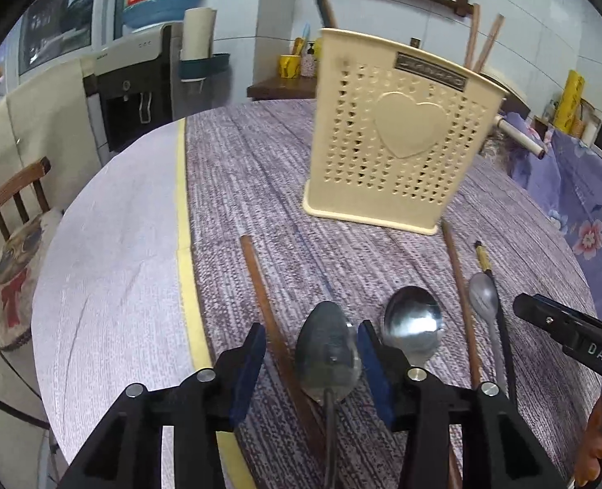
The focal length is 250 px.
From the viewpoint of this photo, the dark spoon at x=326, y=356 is 11 cm away.
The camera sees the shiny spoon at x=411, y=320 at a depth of 13 cm.
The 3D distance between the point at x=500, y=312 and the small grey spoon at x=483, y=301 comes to 3 cm.
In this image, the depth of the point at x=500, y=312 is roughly 16 cm.
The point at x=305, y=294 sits 16 cm from the camera.
